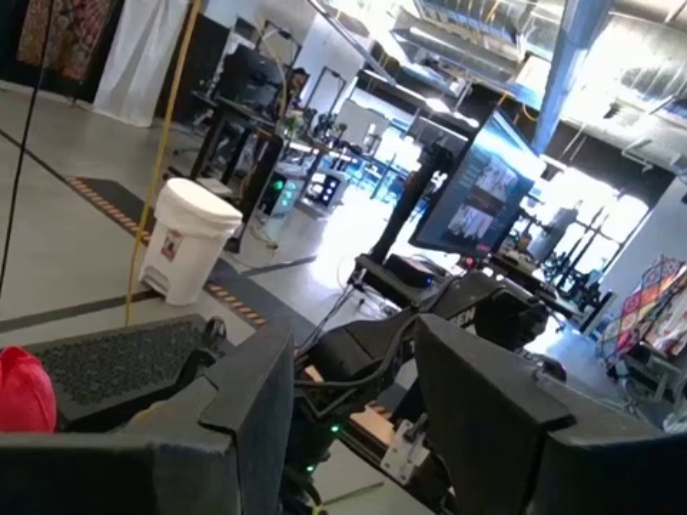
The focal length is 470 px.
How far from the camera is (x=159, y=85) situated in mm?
5684

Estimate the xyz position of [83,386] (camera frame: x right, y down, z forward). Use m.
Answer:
(-0.570, 0.284, 0.967)

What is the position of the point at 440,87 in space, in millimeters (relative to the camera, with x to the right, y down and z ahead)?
(1174, -2089, 5828)

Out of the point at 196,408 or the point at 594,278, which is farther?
the point at 594,278

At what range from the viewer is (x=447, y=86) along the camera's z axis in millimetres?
5808

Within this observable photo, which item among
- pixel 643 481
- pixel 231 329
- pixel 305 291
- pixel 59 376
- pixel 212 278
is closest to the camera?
pixel 643 481

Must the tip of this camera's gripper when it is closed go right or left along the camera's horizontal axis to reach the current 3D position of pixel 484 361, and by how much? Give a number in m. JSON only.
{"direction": "right", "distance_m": 0.022}

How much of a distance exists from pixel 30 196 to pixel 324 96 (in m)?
3.73

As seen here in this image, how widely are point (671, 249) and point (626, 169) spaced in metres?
0.99

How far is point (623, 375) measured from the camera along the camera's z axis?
439.2 centimetres

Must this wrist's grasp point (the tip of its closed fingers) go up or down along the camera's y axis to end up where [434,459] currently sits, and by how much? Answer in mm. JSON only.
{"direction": "down", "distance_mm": 306}

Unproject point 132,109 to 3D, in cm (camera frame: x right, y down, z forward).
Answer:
(-261.2, -182.9, 553.6)

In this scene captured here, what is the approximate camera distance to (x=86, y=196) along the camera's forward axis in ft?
10.70

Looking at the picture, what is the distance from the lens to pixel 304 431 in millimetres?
448

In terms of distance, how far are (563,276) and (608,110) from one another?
1.78 meters

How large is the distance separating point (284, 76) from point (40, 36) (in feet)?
8.33

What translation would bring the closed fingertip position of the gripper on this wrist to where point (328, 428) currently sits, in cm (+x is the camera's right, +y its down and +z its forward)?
(-1.7, 14.9, 34.7)

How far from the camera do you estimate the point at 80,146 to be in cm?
413.8

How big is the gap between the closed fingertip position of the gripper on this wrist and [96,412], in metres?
1.01

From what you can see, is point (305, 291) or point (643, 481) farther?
point (305, 291)

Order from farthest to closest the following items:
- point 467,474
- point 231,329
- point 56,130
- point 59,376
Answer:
point 56,130
point 231,329
point 59,376
point 467,474

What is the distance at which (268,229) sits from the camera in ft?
15.29

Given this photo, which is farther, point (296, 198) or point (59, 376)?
point (296, 198)

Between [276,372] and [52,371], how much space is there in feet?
3.61

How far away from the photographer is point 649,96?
3901 millimetres

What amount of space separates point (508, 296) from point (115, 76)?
5848 millimetres

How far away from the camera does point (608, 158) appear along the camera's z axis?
17.740 ft
